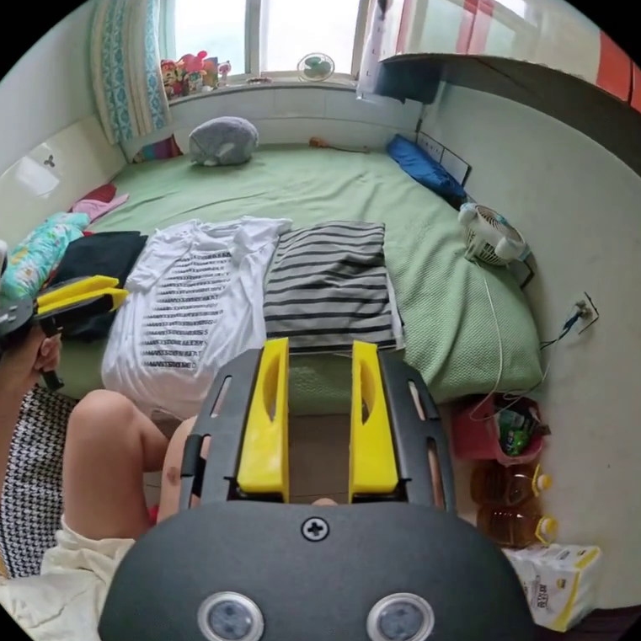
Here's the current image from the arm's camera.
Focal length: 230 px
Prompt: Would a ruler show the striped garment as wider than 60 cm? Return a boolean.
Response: False

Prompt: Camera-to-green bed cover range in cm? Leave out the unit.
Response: 56.2

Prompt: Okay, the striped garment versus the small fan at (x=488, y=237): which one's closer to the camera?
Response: striped garment

